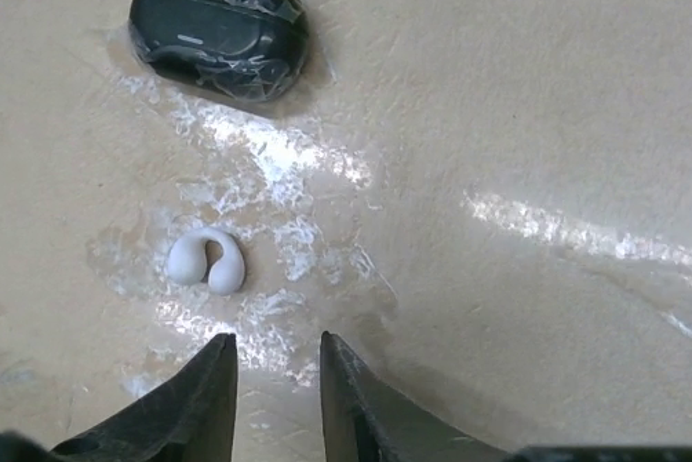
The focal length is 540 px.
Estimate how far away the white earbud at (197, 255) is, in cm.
20.6
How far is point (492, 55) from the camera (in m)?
0.162
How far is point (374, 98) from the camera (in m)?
0.176
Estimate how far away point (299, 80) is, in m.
0.185
